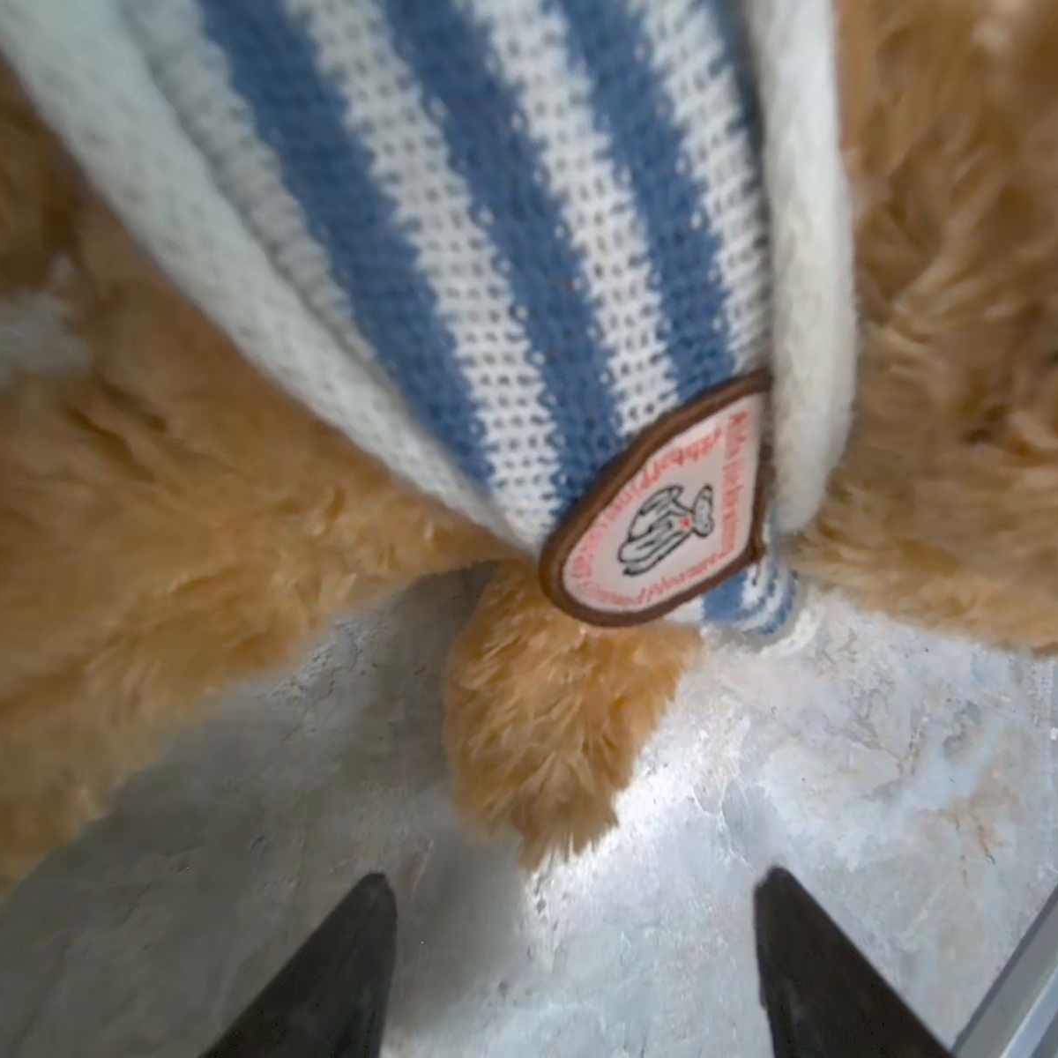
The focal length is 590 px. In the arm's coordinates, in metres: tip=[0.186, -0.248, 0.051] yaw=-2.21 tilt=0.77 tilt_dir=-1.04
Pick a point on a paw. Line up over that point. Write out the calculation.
Paw: at (555, 733)
Going straight down, the gripper lands at: (495, 846)
Error right in the picture ≈ -0.001 m
Error up in the picture ≈ 0.024 m
Picture right, in the arm's axes = (cos(yaw), sin(yaw)) = (cos(-2.21), sin(-2.21)) = (-0.597, -0.803)
Picture up, in the arm's axes = (-sin(yaw), cos(yaw)) = (0.803, -0.597)
Move = error right · picture right + error up · picture up = -0.001 · (-0.597, -0.803) + 0.024 · (0.803, -0.597) = (0.020, -0.014) m
Goal = tip + move = (0.186, -0.248) + (0.020, -0.014) = (0.206, -0.262) m
Distance to move = √(0.020² + (-0.014)²) = 0.024 m
Lined up to begin with (within 0.02 m)? 0.024 ≥ 0.02, so no
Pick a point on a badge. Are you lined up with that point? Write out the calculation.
Badge: at (658, 512)
Going straight down, the gripper lands at: (495, 846)
Error right in the picture ≈ 0.000 m
Error up in the picture ≈ 0.051 m
Picture right, in the arm's axes = (cos(yaw), sin(yaw)) = (cos(-2.21), sin(-2.21)) = (-0.597, -0.803)
Picture up, in the arm's axes = (-sin(yaw), cos(yaw)) = (0.803, -0.597)
Move = error right · picture right + error up · picture up = 0.000 · (-0.597, -0.803) + 0.051 · (0.803, -0.597) = (0.041, -0.030) m
Goal = tip + move = (0.186, -0.248) + (0.041, -0.030) = (0.227, -0.278) m
Distance to move = √(0.041² + (-0.030)²) = 0.051 m
Lined up (within 0.02 m)? 0.051 ≥ 0.02, so no
